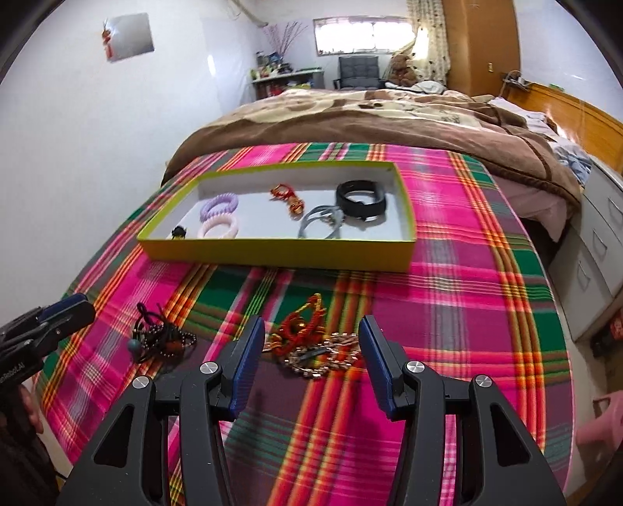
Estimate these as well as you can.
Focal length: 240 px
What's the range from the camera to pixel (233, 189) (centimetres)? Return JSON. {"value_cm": 31.7}
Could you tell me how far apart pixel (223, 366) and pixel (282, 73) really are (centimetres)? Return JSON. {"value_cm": 297.8}
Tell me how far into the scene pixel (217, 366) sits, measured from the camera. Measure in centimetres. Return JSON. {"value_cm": 7.7}
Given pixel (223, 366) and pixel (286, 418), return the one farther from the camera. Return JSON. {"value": "pixel (286, 418)"}
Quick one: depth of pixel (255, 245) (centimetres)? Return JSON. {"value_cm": 18.6}
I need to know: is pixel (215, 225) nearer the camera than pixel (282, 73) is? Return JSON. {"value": true}
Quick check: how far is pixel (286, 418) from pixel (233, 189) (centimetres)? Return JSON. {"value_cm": 29.3}
